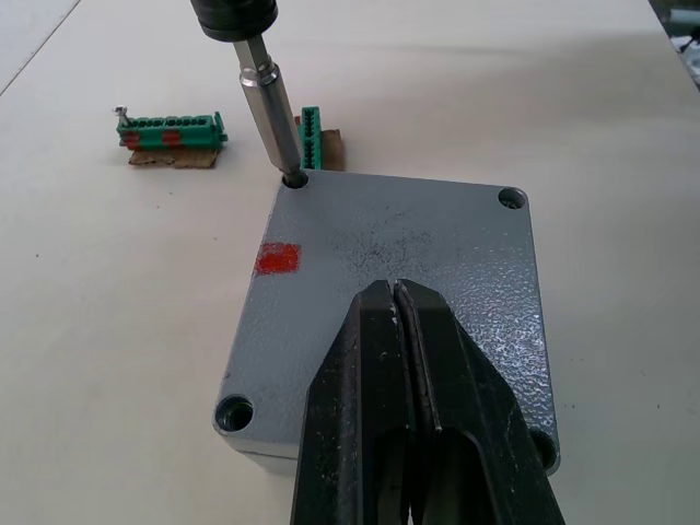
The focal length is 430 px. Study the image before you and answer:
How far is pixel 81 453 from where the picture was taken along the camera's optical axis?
0.113 metres

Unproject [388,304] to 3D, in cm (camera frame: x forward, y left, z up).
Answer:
(7.9, -0.7, -0.8)

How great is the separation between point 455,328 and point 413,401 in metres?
0.016

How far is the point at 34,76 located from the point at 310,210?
19.2cm

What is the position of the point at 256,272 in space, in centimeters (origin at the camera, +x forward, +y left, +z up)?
(10.4, 2.2, -0.3)

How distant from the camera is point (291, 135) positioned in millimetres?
95

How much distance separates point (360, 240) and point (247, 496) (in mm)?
69

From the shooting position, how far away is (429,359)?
0.064m

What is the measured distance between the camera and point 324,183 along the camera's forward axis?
0.392 feet

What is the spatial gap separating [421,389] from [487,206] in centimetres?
7.0

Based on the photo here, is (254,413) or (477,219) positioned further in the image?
(477,219)

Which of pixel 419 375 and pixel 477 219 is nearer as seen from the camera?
pixel 419 375

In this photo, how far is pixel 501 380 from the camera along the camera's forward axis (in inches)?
2.51

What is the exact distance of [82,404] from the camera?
0.121 meters

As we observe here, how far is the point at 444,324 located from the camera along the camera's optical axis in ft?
0.236

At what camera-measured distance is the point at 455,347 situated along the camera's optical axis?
6.7 centimetres

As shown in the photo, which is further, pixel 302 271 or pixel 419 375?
pixel 302 271

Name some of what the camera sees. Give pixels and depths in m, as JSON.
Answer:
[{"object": "lid", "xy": [416, 235], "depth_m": 0.111}]
